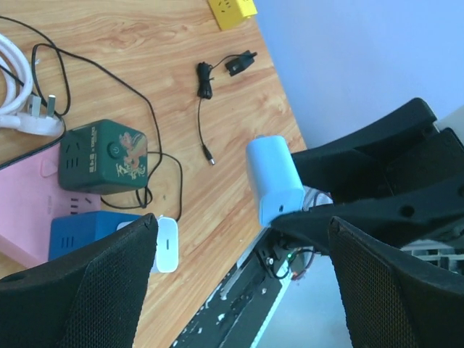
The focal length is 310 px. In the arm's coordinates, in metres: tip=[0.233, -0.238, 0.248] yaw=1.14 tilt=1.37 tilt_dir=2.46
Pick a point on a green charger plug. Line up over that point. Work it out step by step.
Green charger plug: at (102, 151)
Going straight down, the gripper lands at: (47, 253)
Offset right in the image ≈ -0.009 m, ignoring height (the point only appears right of the landing spot because of the viewpoint)
Offset up in the image ≈ 0.074 m
Image right, in the arm's axes = (cos(yaw), sin(yaw)) = (cos(1.14), sin(1.14)) = (0.418, 0.909)
Image up, in the arm's axes = (-sin(yaw), cos(yaw)) = (-0.909, 0.418)
Move = offset right · image right + offset up · image up = -0.009 · (0.418, 0.909) + 0.074 · (-0.909, 0.418) = (-0.071, 0.023) m
New position = tip + move = (0.233, -0.238) + (-0.071, 0.023) = (0.162, -0.215) m
Distance to move = √((-0.071)² + 0.023²) = 0.075 m
Already lined up (within 0.02 m)? 0.075 ≥ 0.02, so no
